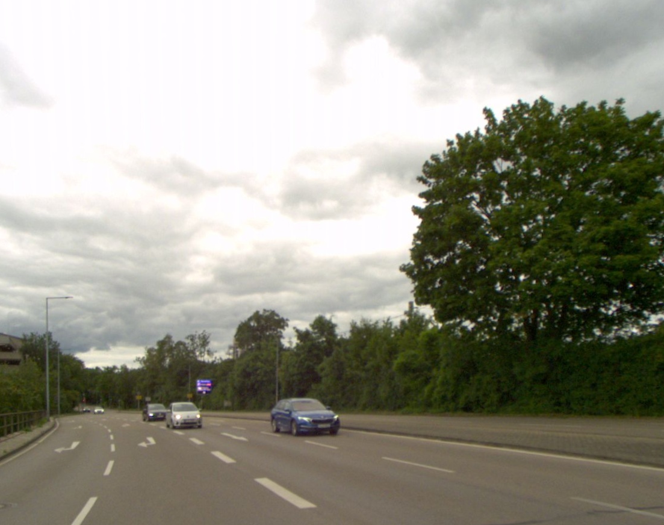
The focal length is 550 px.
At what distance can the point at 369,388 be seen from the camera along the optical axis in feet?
138

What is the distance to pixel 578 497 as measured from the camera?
7915 mm

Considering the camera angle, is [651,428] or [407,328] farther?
[407,328]

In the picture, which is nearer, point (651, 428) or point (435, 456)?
point (435, 456)

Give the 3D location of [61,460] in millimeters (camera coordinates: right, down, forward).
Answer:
(-8152, 5784, 14929)

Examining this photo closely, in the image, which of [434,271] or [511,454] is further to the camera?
[434,271]

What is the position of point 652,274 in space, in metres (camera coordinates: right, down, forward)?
(12.57, 0.75, 23.67)

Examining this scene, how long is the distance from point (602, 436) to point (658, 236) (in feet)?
40.5

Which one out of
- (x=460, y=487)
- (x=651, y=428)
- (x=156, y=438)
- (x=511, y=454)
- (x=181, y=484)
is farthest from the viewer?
(x=156, y=438)

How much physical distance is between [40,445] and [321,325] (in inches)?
1455

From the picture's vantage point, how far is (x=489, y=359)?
1422 inches

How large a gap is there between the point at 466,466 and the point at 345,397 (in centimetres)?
3597

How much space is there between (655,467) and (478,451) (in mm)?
4658

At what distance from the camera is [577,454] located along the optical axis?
12.4 meters

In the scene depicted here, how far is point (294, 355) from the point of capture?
192ft

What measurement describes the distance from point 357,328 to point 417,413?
40.4ft

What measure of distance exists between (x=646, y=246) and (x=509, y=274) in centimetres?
505

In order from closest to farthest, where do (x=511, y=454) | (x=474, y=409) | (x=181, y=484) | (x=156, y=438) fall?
(x=181, y=484) → (x=511, y=454) → (x=156, y=438) → (x=474, y=409)

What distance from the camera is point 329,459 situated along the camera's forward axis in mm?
13682

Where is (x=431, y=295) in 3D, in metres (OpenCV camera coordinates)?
(5.09, 1.91, 29.81)

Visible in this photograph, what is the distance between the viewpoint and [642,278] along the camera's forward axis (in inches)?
944

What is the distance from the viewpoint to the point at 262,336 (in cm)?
7234

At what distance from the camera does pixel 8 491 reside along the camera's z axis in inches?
376
